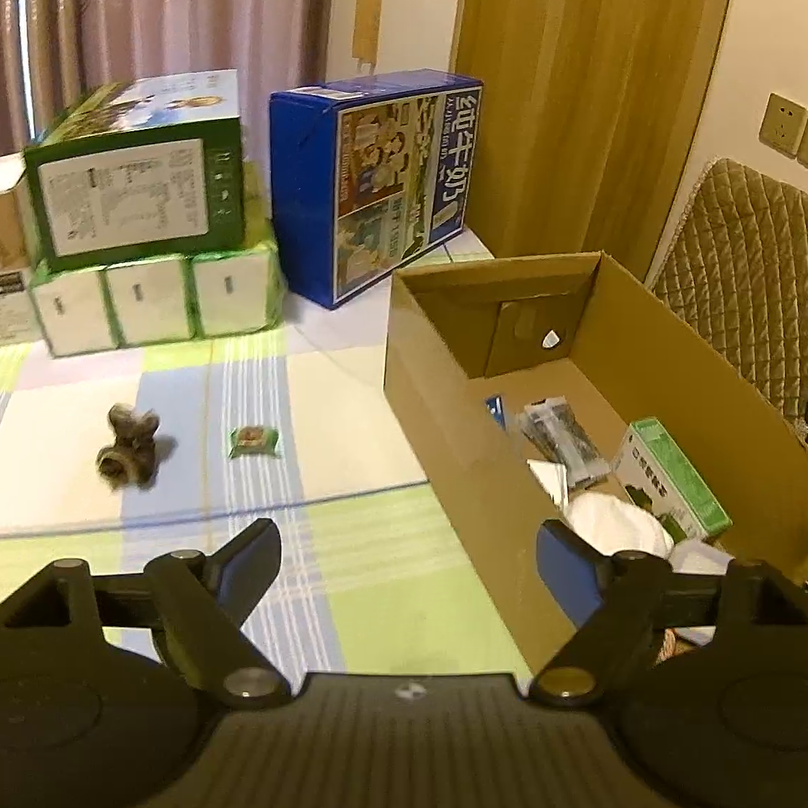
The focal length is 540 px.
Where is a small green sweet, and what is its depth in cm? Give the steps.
Pixel: (254, 440)
Edge pixels: (229, 443), (278, 439)
Apparent span = √((278 - 229)² + (443 - 439)²) = 49 px
Physical span ≈ 4.0 cm
Depth = focal length · physical span / apparent span = 540 · 4.0 / 49 = 44.1 cm
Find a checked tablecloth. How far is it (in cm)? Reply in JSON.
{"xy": [63, 445], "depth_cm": 40.1}
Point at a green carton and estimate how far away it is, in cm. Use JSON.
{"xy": [670, 481], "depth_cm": 37.1}
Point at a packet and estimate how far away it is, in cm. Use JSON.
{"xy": [561, 437], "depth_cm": 44.1}
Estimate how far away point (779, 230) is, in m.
0.652
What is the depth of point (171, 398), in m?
0.460
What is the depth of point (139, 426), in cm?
37.5
